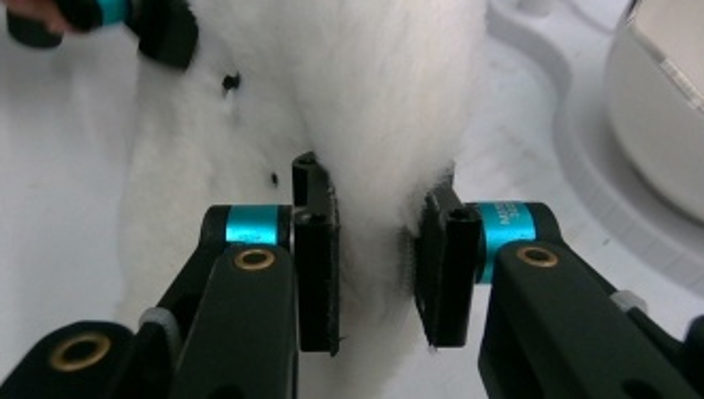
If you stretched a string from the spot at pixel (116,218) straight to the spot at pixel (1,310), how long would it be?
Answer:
52 millimetres
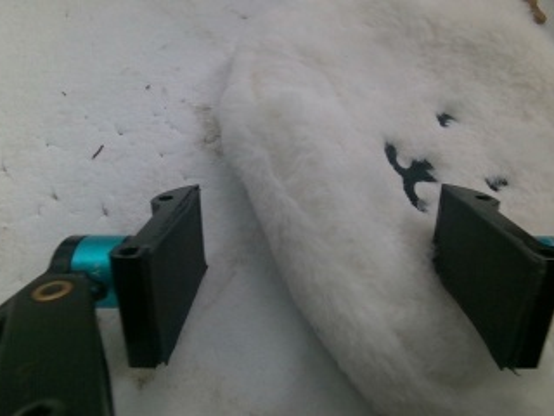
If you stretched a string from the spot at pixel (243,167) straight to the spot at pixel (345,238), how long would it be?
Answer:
32 millimetres
